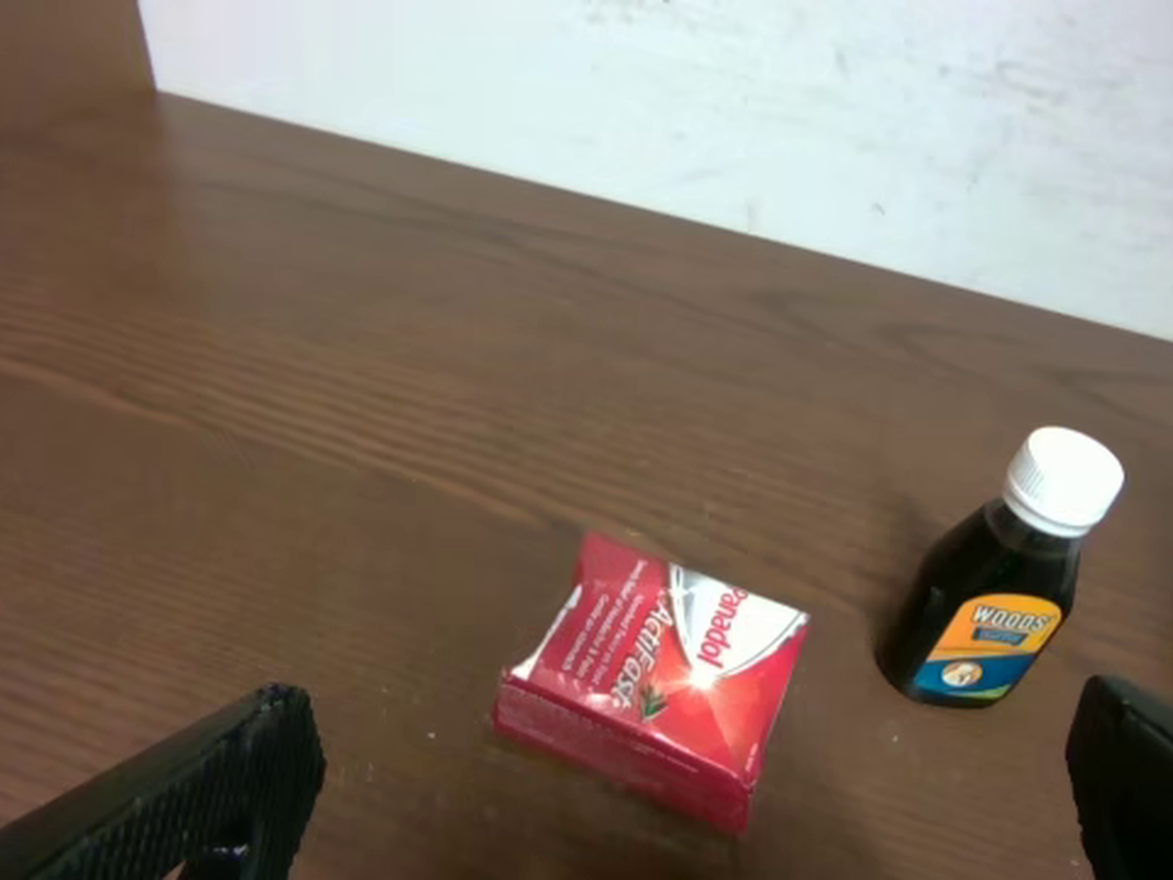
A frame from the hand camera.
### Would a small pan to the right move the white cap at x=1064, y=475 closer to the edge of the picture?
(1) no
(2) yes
1

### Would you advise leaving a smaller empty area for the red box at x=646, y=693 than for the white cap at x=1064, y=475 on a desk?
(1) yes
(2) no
2

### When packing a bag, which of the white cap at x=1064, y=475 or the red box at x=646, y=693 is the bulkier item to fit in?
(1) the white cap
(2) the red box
2

